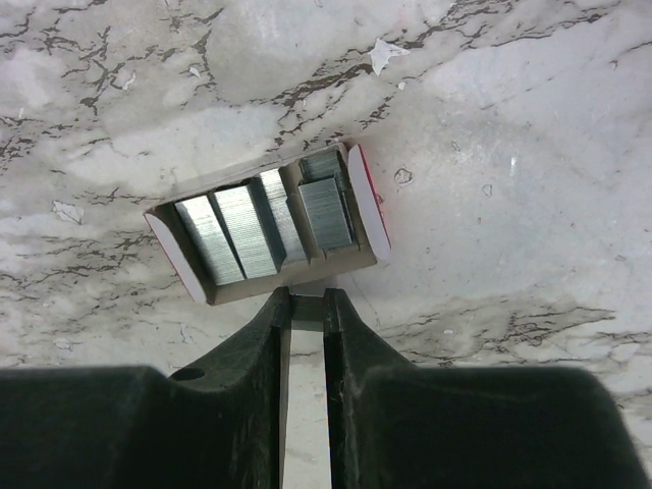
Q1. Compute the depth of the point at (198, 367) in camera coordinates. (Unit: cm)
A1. 7.8 centimeters

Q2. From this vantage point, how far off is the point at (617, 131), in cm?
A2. 12.1 centimeters

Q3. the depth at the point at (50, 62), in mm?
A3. 121 millimeters

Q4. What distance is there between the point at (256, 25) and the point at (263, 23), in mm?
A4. 2 millimeters

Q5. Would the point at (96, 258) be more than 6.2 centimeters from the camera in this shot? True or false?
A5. True

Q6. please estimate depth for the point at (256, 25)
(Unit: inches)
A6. 4.5 inches

